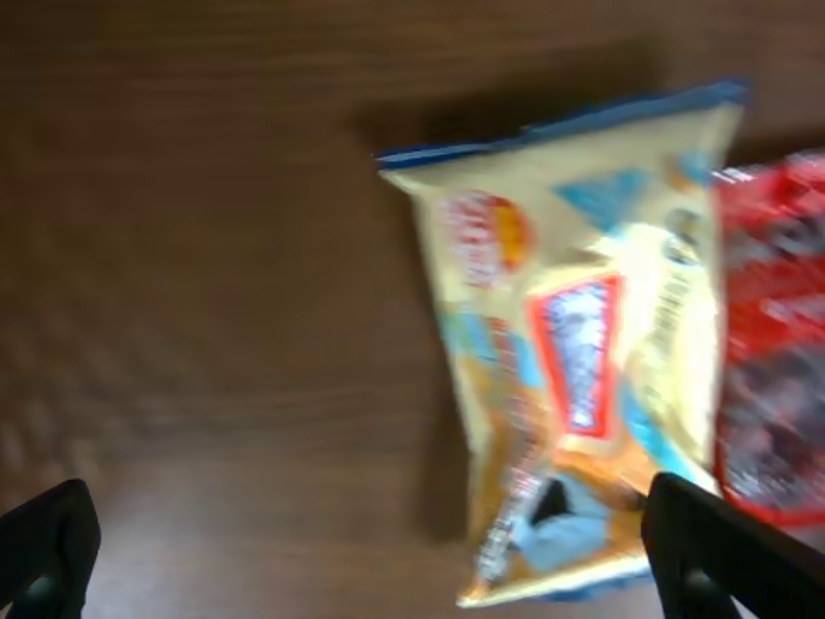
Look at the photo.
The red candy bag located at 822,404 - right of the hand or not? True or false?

true

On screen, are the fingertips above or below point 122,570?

above

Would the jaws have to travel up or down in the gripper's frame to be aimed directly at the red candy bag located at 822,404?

down

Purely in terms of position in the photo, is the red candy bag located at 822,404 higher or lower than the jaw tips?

higher

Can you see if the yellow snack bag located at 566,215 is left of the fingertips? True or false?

false

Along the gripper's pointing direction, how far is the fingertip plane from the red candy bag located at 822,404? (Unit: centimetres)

11.8 centimetres

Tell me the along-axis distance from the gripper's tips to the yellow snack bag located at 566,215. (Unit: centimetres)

13.2 centimetres

